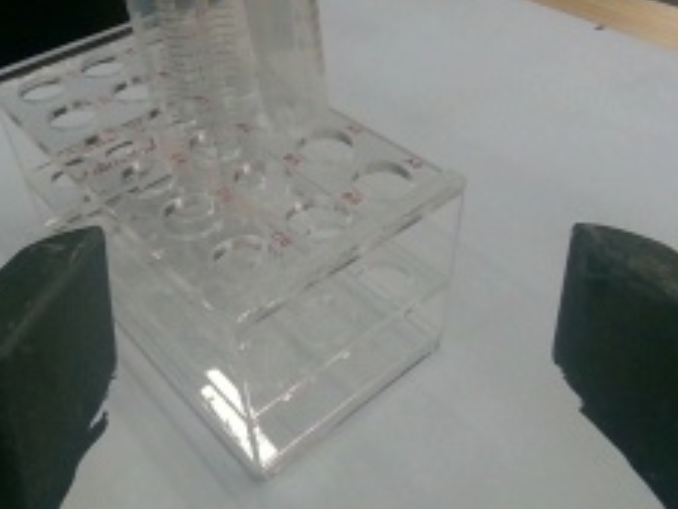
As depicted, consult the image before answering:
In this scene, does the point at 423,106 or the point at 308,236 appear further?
the point at 423,106

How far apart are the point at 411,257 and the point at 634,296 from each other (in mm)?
173

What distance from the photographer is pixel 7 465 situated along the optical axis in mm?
68

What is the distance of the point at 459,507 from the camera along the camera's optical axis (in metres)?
0.188

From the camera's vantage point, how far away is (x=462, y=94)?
353mm

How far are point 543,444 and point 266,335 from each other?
0.301 feet

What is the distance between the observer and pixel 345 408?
0.211 metres

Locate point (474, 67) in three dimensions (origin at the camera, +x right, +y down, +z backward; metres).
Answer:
(0.074, -0.104, -0.374)

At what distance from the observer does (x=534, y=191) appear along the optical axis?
29.3 centimetres

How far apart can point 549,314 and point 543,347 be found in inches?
0.64

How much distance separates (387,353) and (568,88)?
0.667 feet

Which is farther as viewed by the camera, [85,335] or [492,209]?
[492,209]

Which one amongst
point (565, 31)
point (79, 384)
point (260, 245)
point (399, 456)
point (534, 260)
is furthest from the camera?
point (565, 31)

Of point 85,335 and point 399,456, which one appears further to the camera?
point 399,456

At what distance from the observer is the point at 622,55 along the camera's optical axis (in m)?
0.380

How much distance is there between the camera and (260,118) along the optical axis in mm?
209

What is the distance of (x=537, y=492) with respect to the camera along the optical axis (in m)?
0.191

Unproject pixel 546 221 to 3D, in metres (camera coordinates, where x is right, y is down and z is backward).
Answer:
(0.085, -0.014, -0.278)

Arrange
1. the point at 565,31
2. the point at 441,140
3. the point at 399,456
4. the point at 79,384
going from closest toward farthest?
the point at 79,384 < the point at 399,456 < the point at 441,140 < the point at 565,31

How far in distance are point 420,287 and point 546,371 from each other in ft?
0.171

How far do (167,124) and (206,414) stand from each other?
0.309ft

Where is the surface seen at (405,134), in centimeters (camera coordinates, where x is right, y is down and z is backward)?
(3.2, -5.9, -32.6)

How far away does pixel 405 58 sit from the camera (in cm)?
38.1
